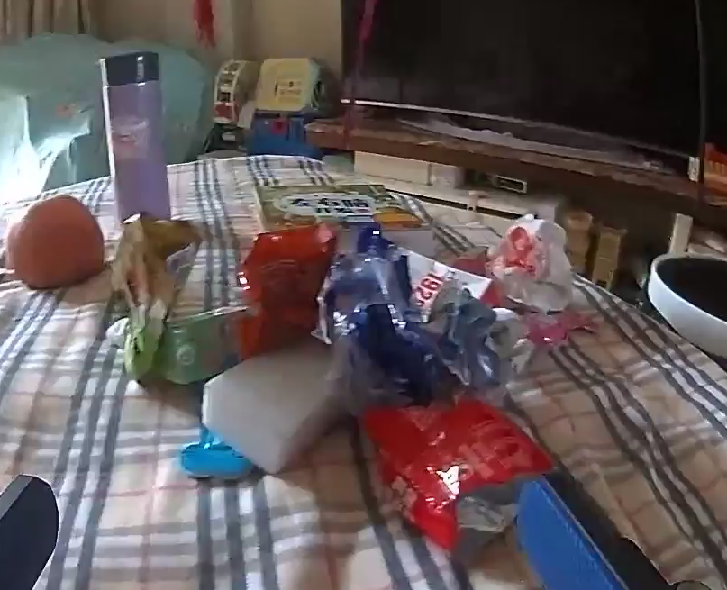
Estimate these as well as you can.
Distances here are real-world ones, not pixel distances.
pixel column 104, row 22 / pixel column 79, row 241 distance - 252 centimetres
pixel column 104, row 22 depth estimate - 233 centimetres
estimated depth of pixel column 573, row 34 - 130 centimetres
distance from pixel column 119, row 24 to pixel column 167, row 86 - 92 centimetres
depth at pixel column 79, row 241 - 44 centimetres
